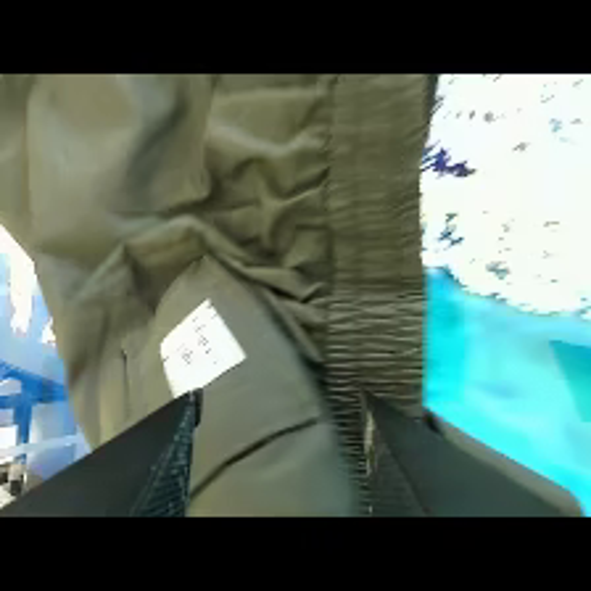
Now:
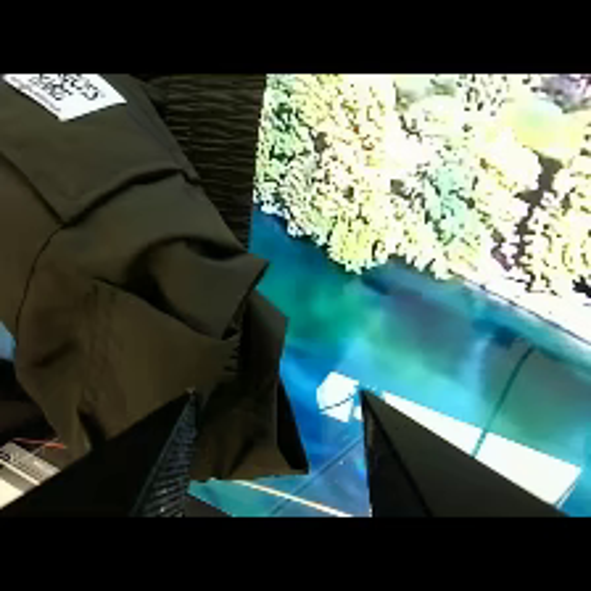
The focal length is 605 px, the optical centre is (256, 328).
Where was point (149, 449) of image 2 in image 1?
on the gripper
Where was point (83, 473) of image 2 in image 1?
on the gripper
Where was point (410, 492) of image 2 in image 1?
on the gripper
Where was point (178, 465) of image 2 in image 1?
on the gripper
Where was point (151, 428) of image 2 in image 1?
on the gripper
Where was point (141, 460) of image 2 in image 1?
on the gripper
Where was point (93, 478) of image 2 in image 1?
on the gripper
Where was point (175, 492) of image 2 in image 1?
on the gripper
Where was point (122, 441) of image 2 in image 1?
on the gripper
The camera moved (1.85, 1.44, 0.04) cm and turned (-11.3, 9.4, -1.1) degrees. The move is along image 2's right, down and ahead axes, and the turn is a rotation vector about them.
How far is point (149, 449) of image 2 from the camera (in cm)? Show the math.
In image 1: it moves with the camera, so can't triangulate
Depth by eye ≈ 12.5 cm
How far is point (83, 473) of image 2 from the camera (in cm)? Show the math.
In image 1: it moves with the camera, so can't triangulate
Depth by eye ≈ 11.5 cm
